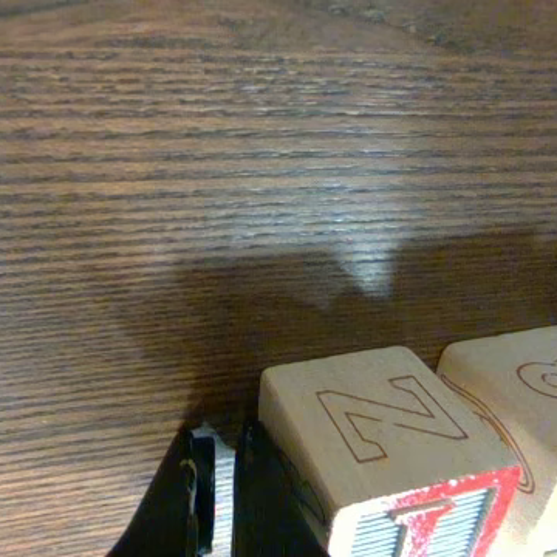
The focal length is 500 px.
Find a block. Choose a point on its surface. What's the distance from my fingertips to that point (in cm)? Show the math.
Where the fingertips would meet: at (200, 457), depth: about 9.5 cm
Block: at (409, 472), depth: about 7.2 cm
Ahead = object depth - fingertip depth = 7.2 - 9.5 = -2.3 cm
Right of the fingertips: about 3.0 cm
Down from the fingertips: about -0.6 cm
Total distance = sqrt(ahead^2 + right^2 + down^2) = sqrt((-2.3)^2 + 3.0^2 + (-0.6)^2) = 3.8 cm
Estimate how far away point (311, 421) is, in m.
0.08
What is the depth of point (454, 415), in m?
0.08
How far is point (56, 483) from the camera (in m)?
0.09
